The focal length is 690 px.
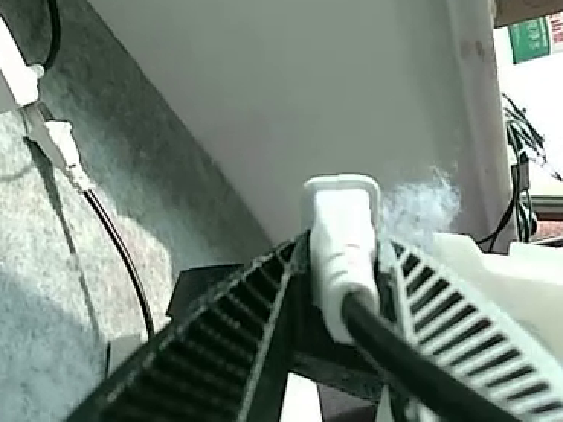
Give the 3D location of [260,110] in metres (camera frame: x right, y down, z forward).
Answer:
(-0.019, -0.090, 0.616)

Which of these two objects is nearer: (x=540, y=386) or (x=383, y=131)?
(x=540, y=386)

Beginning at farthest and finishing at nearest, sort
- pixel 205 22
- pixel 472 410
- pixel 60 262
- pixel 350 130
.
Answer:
pixel 350 130
pixel 205 22
pixel 60 262
pixel 472 410

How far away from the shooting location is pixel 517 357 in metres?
0.10

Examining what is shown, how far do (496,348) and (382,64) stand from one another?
1.714ft

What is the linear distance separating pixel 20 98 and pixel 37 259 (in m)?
0.08

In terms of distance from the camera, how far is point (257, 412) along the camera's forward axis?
9.8 centimetres

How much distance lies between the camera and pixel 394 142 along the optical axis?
0.70 metres

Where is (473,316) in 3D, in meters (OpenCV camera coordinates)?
(0.030, 0.017, 0.107)

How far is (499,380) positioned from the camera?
3.68 inches

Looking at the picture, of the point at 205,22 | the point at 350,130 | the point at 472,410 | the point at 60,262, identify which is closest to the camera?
the point at 472,410

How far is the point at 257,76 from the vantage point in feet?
1.90

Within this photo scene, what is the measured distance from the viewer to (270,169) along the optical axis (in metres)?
0.69

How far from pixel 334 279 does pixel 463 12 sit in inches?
16.51

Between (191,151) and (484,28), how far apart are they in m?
0.28

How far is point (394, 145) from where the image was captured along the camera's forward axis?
2.305ft

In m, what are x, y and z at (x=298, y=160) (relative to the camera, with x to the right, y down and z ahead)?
(0.017, -0.050, 0.691)

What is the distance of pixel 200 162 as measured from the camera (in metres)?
0.65

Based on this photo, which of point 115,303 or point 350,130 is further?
point 350,130

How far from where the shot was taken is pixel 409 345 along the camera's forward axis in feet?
0.31

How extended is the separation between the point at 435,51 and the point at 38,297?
39.6 centimetres

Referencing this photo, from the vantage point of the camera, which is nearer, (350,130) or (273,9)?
(273,9)

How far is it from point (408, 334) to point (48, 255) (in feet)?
0.96
